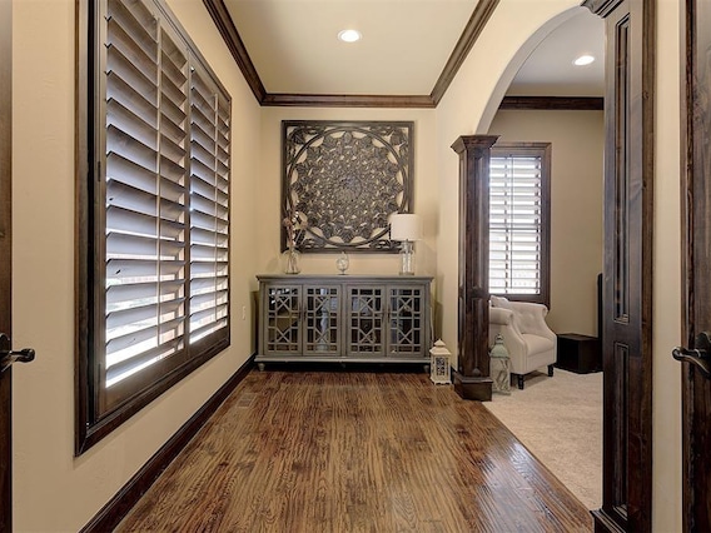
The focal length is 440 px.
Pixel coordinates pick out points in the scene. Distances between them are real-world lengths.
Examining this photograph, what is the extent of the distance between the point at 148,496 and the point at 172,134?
172 centimetres

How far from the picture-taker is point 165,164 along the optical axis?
7.10 ft

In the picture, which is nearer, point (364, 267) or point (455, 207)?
point (455, 207)

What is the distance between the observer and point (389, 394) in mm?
3580

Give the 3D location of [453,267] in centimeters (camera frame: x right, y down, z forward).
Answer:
(87, 1, 395)

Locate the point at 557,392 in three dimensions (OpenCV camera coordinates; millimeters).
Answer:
(1697, 1057, 3761)

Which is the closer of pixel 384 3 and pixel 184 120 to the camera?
pixel 184 120

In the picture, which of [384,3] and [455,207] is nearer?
[384,3]

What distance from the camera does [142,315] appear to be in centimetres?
191

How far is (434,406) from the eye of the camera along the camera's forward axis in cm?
331

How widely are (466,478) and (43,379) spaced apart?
185 cm

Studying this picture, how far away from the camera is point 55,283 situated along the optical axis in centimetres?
138

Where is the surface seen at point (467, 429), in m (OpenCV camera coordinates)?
(0.71, 1.04, 2.84)

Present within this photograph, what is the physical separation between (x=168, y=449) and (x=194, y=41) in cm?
230

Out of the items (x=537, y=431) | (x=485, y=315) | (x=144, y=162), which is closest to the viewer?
(x=144, y=162)

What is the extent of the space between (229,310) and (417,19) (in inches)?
101

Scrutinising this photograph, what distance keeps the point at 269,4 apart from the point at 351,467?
117 inches

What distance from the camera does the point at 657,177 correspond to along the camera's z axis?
4.77 ft

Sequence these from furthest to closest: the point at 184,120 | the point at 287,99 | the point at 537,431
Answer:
the point at 287,99
the point at 537,431
the point at 184,120

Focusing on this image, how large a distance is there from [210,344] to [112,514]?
131 centimetres

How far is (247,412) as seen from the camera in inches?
122

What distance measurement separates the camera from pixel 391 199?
4.73m

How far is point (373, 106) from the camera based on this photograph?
473cm
